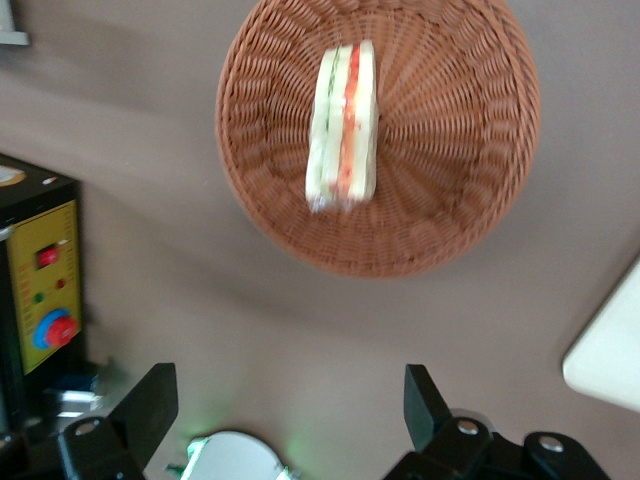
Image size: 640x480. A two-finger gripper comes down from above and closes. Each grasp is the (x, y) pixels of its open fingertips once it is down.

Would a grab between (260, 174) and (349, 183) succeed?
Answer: No

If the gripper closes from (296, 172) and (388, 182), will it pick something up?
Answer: Yes

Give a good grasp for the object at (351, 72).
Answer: [[298, 125], [386, 114]]

